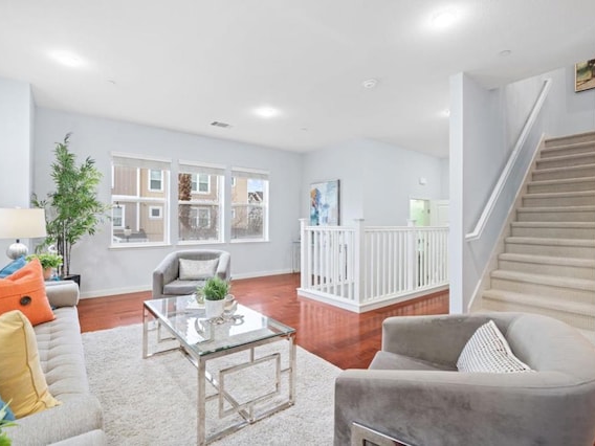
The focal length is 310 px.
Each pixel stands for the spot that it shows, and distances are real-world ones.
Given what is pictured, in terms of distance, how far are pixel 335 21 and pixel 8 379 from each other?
2762 millimetres

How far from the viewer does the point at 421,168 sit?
6.97m

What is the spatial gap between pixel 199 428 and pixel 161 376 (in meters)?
0.82

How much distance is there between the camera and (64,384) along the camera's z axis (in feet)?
4.28

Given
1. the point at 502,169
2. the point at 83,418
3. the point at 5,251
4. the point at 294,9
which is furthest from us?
the point at 502,169

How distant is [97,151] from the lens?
4495 mm

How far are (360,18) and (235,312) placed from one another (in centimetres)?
239

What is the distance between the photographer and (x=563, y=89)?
5.32m

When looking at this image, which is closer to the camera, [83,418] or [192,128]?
[83,418]

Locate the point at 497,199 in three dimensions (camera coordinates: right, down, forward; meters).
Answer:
(2.17, -0.26, 3.49)

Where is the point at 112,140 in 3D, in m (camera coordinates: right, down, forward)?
(-2.76, -1.22, 4.60)

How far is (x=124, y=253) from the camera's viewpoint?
15.6 ft

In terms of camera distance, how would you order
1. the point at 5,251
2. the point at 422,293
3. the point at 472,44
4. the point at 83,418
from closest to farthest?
the point at 83,418 < the point at 472,44 < the point at 5,251 < the point at 422,293

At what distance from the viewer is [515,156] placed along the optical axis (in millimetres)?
3944

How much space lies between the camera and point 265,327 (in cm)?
206

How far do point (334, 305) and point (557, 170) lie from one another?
11.3 feet

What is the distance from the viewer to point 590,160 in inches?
167

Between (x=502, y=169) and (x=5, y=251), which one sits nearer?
(x=5, y=251)

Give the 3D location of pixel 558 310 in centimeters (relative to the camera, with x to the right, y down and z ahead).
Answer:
(242, 81, 299)

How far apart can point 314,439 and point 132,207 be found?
4.45m

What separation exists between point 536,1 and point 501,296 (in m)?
2.62

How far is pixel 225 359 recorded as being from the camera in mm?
2527

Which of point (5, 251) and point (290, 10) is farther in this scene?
point (5, 251)
